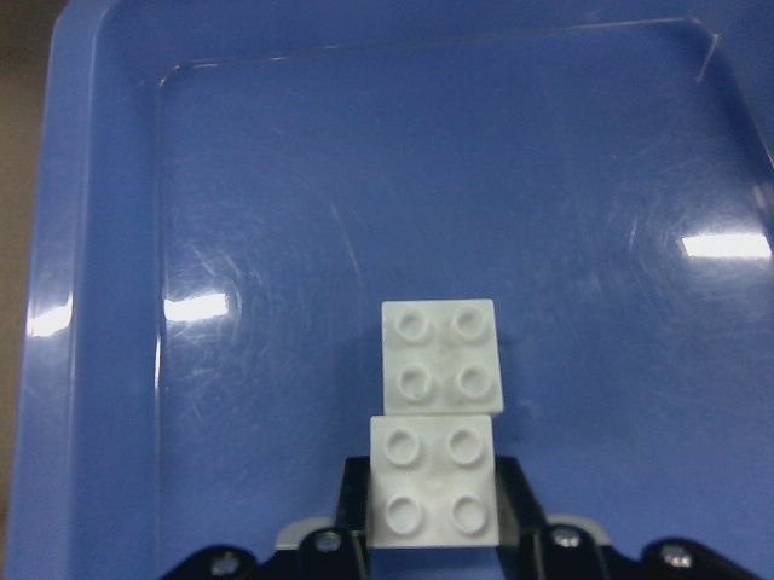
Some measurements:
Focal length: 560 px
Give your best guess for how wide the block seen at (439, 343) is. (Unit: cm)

3 centimeters.

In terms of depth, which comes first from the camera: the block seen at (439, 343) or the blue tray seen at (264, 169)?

The block.

